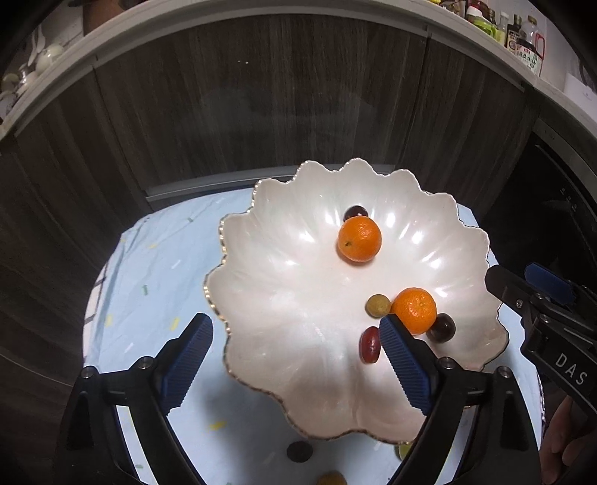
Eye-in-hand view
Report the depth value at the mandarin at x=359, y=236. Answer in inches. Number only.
8.6
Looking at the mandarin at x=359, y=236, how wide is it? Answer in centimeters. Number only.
4.5
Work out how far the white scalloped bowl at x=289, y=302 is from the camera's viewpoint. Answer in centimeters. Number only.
22.1
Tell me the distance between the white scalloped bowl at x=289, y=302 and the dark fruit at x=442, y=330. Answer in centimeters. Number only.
15.4
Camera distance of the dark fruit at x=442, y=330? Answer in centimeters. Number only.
17.6
